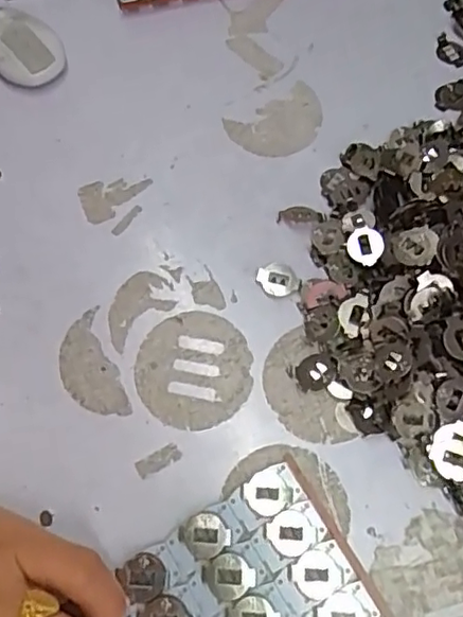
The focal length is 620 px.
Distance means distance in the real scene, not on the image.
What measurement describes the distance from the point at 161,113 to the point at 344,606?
25.1 centimetres

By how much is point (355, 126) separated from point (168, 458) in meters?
0.196

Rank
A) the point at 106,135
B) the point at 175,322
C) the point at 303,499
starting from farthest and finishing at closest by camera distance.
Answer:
the point at 106,135 > the point at 175,322 > the point at 303,499

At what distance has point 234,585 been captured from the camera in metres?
0.257

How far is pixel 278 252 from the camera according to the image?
30.4cm

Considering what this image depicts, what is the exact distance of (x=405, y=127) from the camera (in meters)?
0.328

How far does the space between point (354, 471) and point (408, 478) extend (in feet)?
0.077

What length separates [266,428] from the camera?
0.283 meters

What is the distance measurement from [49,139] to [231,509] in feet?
0.687

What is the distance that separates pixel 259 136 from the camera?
0.330 m

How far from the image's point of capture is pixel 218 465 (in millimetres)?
278

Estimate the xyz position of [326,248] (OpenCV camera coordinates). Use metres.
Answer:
(0.047, -0.030, 0.305)

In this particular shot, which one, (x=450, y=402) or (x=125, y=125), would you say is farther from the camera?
(x=125, y=125)

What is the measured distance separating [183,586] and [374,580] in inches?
3.07

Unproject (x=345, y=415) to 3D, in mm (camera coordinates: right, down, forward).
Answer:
(51, 47, 284)

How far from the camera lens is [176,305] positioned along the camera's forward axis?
0.301 m

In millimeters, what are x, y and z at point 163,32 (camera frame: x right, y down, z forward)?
(-40, -161, 352)

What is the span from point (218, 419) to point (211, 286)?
64mm

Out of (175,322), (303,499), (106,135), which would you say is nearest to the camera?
(303,499)

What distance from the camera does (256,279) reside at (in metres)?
0.301

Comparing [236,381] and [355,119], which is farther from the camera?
[355,119]

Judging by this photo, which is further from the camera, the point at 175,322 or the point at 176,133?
the point at 176,133

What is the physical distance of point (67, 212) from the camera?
316 mm
